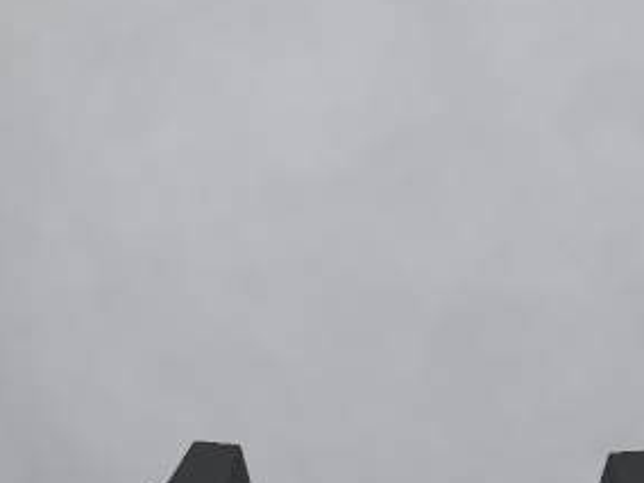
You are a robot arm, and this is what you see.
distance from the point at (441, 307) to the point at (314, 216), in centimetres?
5.2cm.
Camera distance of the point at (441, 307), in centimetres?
20.1cm.
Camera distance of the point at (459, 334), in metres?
0.202m.
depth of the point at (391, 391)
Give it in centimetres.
21.0cm.
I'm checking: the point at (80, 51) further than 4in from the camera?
Yep.
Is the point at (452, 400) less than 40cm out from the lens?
Yep.
